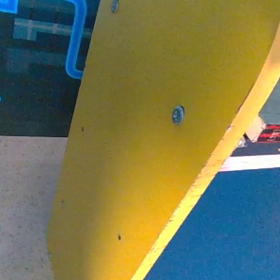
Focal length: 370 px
point 83,177 distance from lens	383 millimeters.
point 127,77 distance from lens	277 millimeters.
point 25,266 distance from lens	526 millimeters.
point 108,16 distance from lens	308 millimeters.
point 14,73 distance from lens	618 millimeters.
point 148,228 distance from lens	251 millimeters.
est. distance point 83,177 to point 127,77	145 millimeters.
